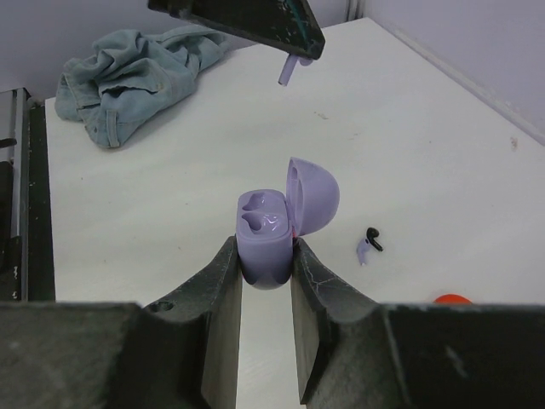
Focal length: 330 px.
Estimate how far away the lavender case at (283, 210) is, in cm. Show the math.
True span ≈ 4.7 cm
Opposite edges: (242, 268), (316, 165)
Span in pixels = √((316 − 242)² + (268 − 165)²) = 127 px
Depth = focal length × true span ÷ span in pixels = 330 × 4.7 ÷ 127 = 12.2 cm
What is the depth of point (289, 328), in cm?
35.0
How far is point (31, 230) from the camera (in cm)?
44.0
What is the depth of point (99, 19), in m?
0.591
